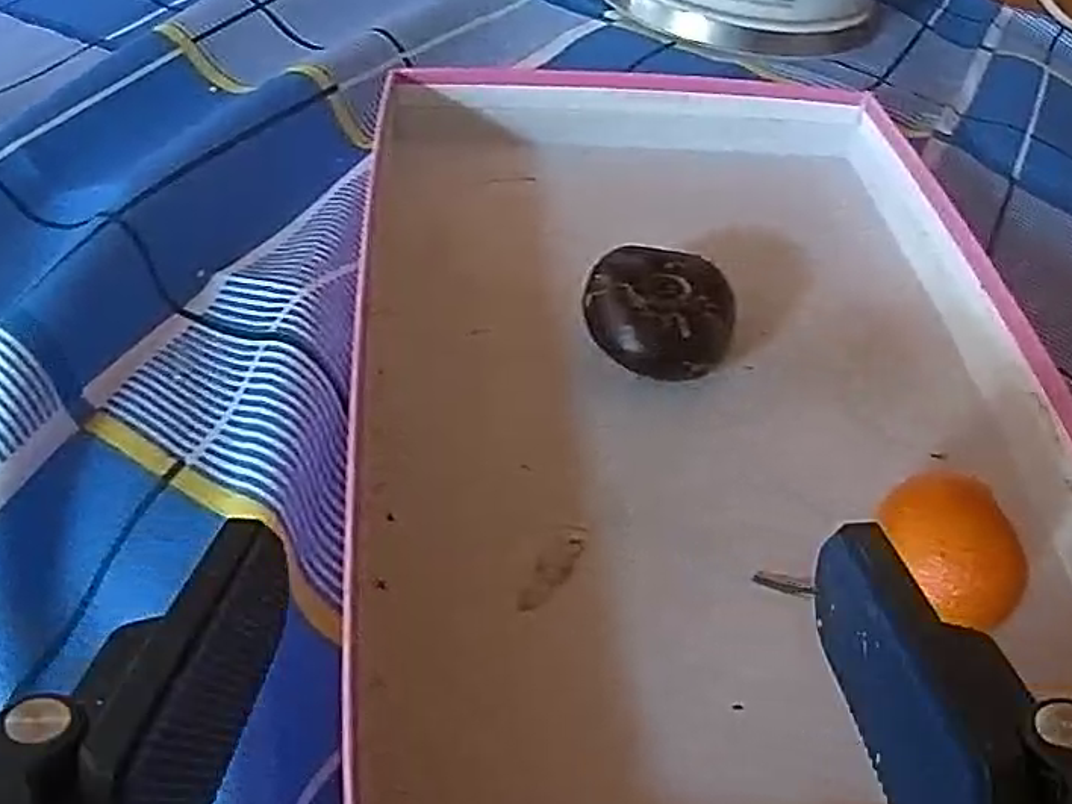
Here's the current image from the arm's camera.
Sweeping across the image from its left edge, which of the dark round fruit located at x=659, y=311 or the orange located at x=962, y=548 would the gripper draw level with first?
The dark round fruit
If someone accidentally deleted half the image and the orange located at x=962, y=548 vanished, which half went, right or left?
Right
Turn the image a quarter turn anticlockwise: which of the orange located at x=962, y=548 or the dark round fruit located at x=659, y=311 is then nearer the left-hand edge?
The dark round fruit
